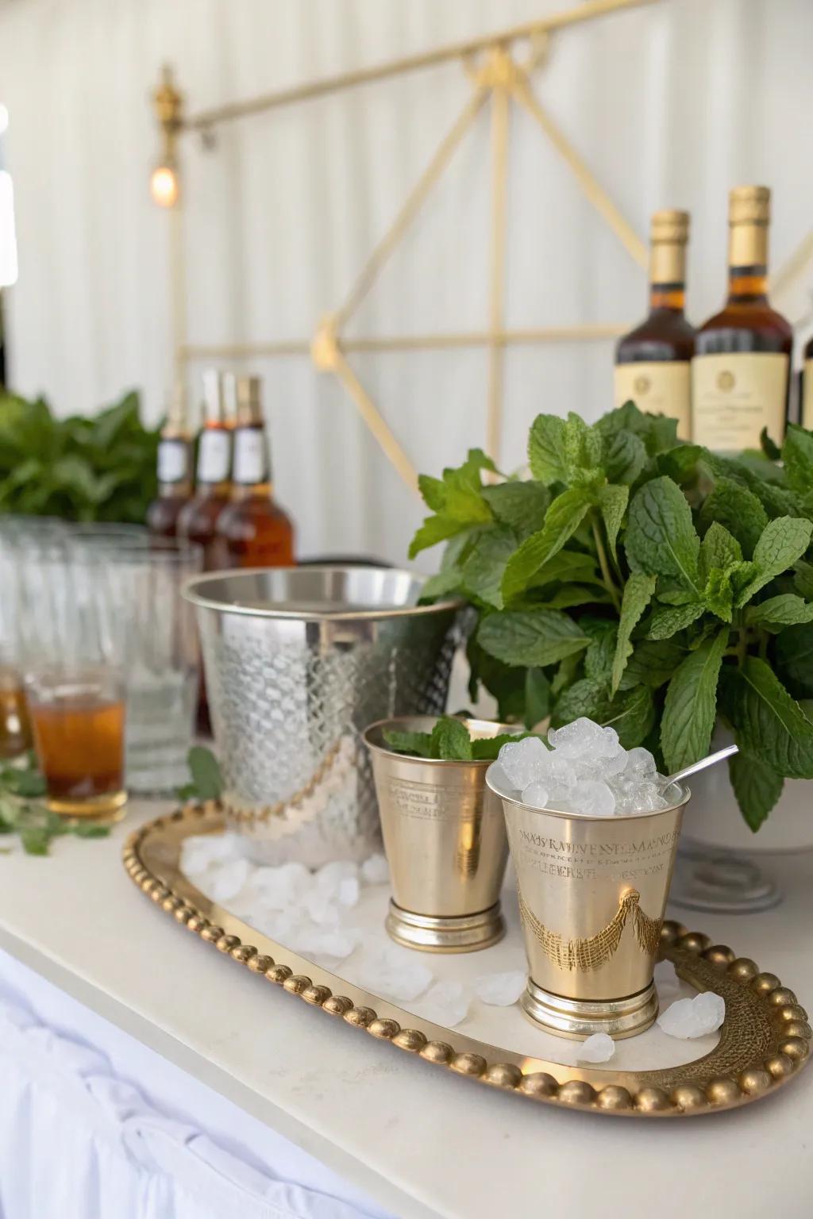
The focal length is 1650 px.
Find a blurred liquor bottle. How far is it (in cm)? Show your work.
Pixel: (744, 343)
Opposite edges: (734, 450), (753, 186)
Span in the image = sqrt((753 - 734)**2 + (450 - 186)**2) = 265 px
Physical span ~ 18.5 cm
Distance = focal length * physical span / span in the image = 1650 * 18.5 / 265 = 115.2 cm
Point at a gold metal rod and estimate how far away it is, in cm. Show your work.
Pixel: (411, 340)
Opposite edges: (180, 355), (626, 329)
Span in the image = sqrt((626 - 180)**2 + (355 - 329)**2) = 447 px
Physical span ~ 55.2 cm
Distance = focal length * physical span / span in the image = 1650 * 55.2 / 447 = 203.8 cm
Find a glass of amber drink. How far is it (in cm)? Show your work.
Pixel: (79, 739)
Opposite edges: (68, 668), (94, 819)
Span in the image = sqrt((94 - 68)**2 + (819 - 668)**2) = 153 px
Physical span ~ 10.9 cm
Distance = focal length * physical span / span in the image = 1650 * 10.9 / 153 = 117.5 cm
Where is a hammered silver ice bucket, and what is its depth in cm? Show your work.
Pixel: (314, 695)
Opposite edges: (278, 861), (341, 568)
Span in the image = sqrt((341 - 278)**2 + (861 - 568)**2) = 300 px
Physical span ~ 19.1 cm
Distance = focal length * physical span / span in the image = 1650 * 19.1 / 300 = 105.1 cm
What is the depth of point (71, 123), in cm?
276.7
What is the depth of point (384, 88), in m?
2.067
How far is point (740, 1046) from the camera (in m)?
0.859
